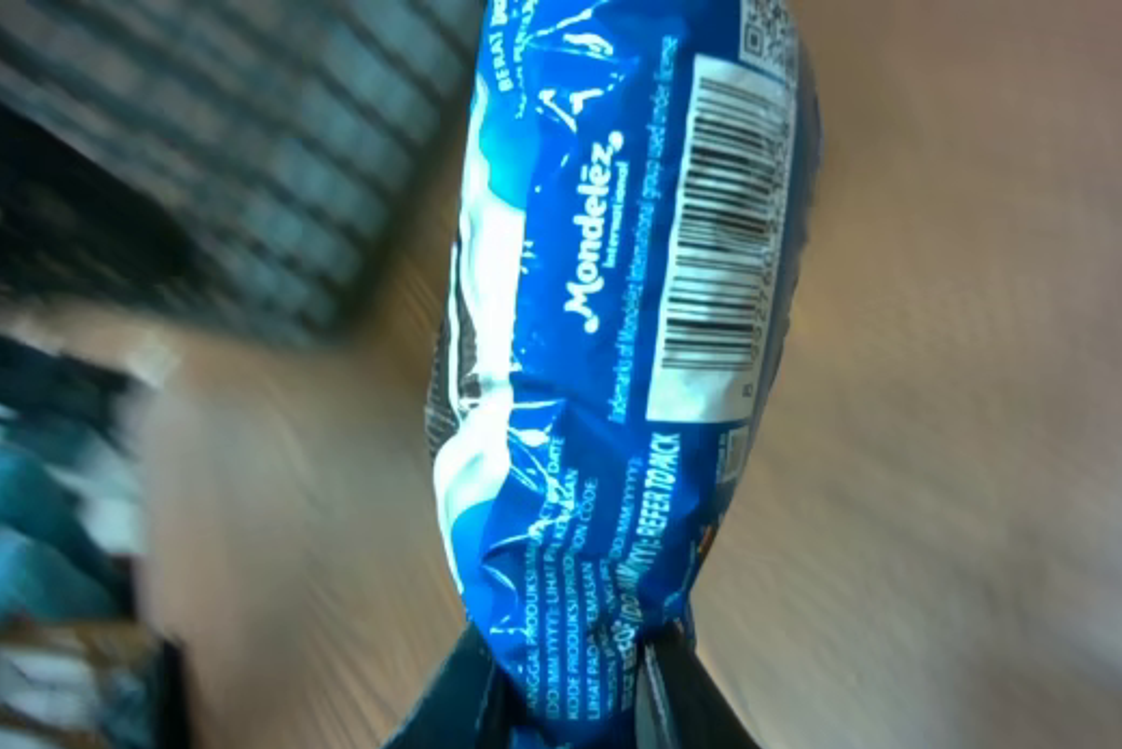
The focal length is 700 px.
A straight line from the barcode near (734, 171) to the blue pack near (644, 162) would be 0.4 in long.
The barcode near (734, 171) lies at roughly 2.8 in from the camera.
From one end to the other, the barcode near (734, 171) is roughly 1.4 in.
